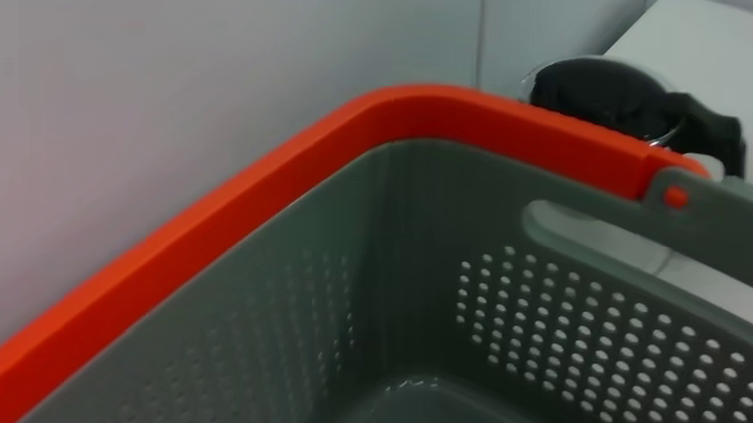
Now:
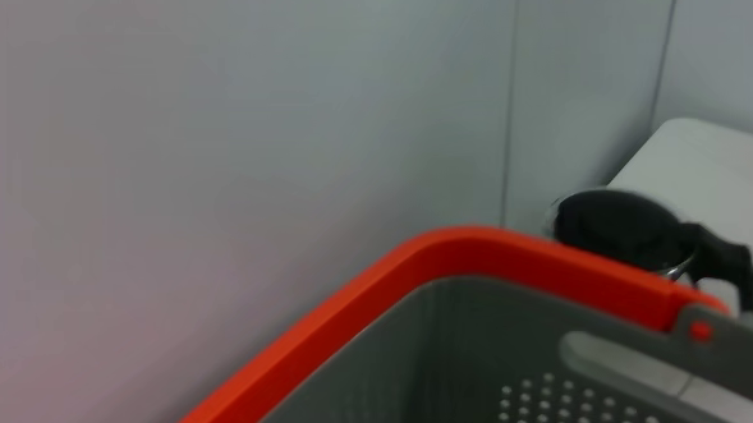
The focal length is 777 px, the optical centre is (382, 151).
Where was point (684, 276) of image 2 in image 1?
[667, 150]
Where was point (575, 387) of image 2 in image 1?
[538, 262]
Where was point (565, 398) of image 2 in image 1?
[527, 273]
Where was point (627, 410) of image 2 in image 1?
[592, 286]
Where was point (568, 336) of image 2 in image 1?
[532, 205]
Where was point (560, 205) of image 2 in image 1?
[538, 73]
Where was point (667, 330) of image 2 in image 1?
[640, 197]
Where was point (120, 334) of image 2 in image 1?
[8, 185]
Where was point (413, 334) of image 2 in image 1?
[363, 202]
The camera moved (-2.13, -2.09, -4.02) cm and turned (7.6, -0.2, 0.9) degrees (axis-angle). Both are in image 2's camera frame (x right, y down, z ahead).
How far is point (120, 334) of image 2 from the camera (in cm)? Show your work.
Same point in image 1: (8, 185)
Lens distortion: small
With the camera's turn undone = (8, 185) rotated by (-7.6, 0.2, -0.9) degrees = (7, 295)
Shift in x = 7 - 120 = -113 px
Pixels from centre = 7 - 382 = -375 px
Depth = (focal length · move right - pixels from centre · move ahead) / shift = (777 · (-2.13) - (-375) · (-4.02)) / (-113) = (-1655.01 - 1507.5) / (-113) = -3162.51 / (-113) = 28.0 cm
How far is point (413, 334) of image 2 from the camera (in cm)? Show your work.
Same point in image 1: (363, 202)
Lens distortion: small
With the camera's turn undone = (363, 202) rotated by (-7.6, 0.2, -0.9) degrees = (367, 307)
Shift in x = 367 - 413 = -46 px
Pixels from centre = 367 - 382 = -15 px
Depth = (focal length · move right - pixels from centre · move ahead) / shift = (777 · (-2.13) - (-15) · (-4.02)) / (-46) = (-1655.01 - 60.3) / (-46) = -1715.31 / (-46) = 37.3 cm
